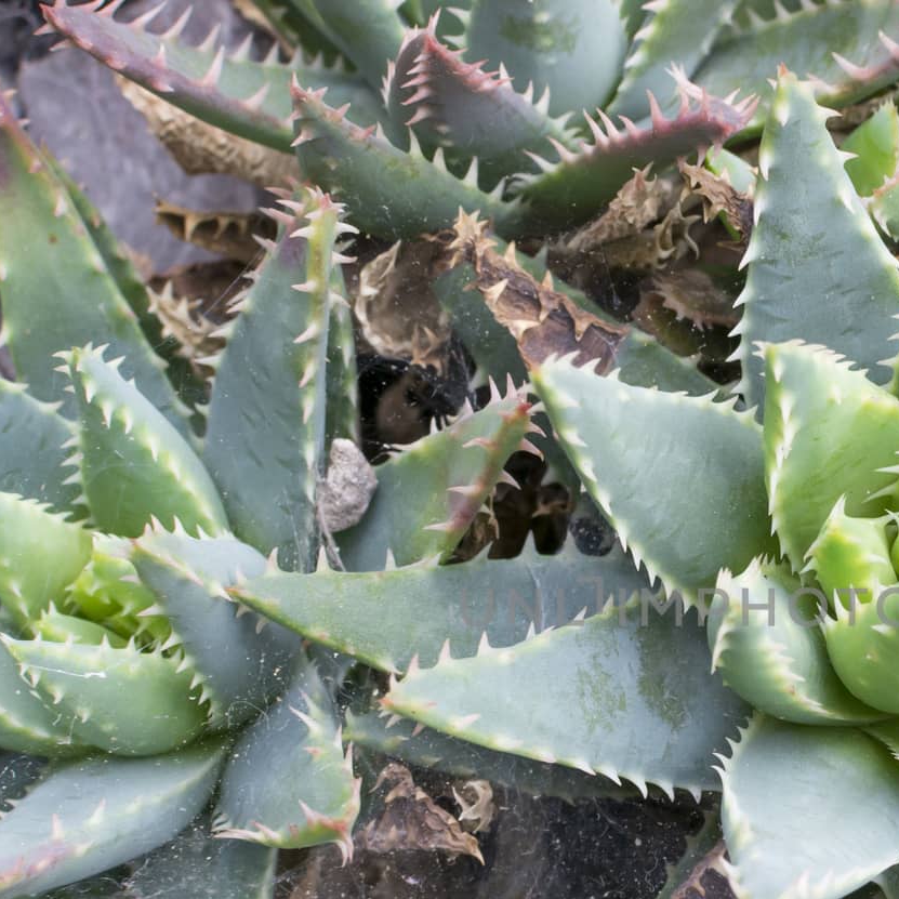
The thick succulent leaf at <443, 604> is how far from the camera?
0.362 metres.

